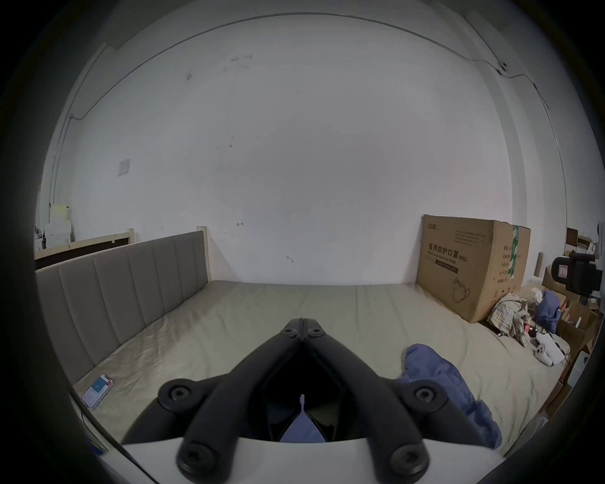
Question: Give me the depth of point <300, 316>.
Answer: Close to 30.3 in.

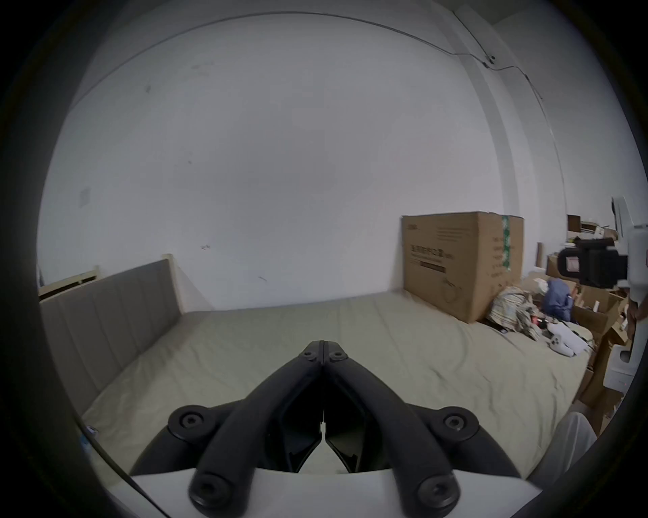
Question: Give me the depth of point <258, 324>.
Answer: Close to 34.6 in.

